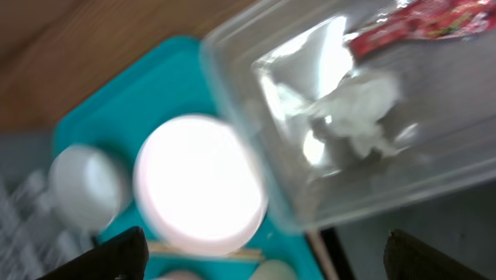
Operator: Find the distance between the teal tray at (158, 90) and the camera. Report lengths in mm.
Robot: Looks like 360 mm.
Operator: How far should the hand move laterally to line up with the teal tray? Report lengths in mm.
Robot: I'd say 143 mm left.
